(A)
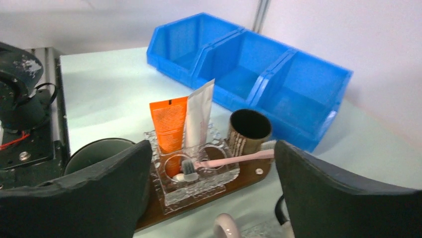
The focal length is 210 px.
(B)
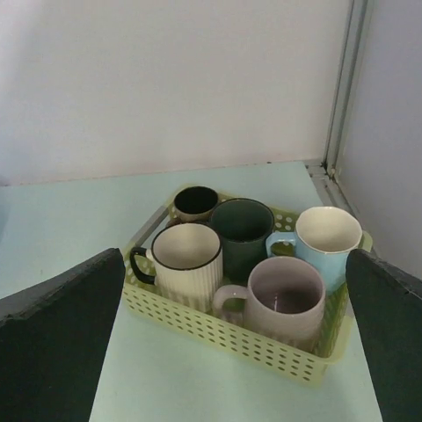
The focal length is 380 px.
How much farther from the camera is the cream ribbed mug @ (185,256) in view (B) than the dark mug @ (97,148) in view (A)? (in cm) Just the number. 25.4
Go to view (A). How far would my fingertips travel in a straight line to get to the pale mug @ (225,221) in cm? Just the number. 14.4
